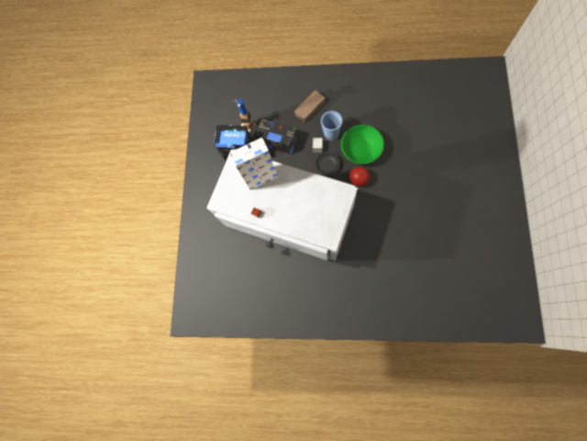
Given the cup at (x=331, y=123) and the point at (x=267, y=377), return the one farther from the camera.
Answer: point at (x=267, y=377)
Compare the depth of the bowl at (x=327, y=163) and the point at (x=119, y=182); which is closer to the camera?
Answer: bowl at (x=327, y=163)
From the camera, how far is the point at (x=293, y=130), in meters?
Answer: 1.28
Is it more than 0.8m from the camera to the box at (x=277, y=136)? Write 1 for yes and 0 for no.
Answer: 1
Which has the lower depth value, the point at (x=38, y=291) or the point at (x=260, y=133)?
Answer: point at (x=260, y=133)
Give me the depth of the point at (x=371, y=154). In meters, please.
Answer: 1.31
For this image, determine the depth of the point at (x=208, y=221). In meters, please.
Answer: 1.31
